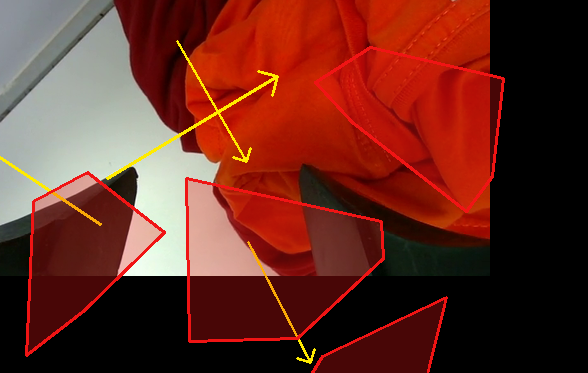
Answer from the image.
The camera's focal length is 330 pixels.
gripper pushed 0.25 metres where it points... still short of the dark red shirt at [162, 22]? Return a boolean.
false

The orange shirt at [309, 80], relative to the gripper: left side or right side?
right

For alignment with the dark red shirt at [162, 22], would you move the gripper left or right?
left

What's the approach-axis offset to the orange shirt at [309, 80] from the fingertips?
0.045 metres

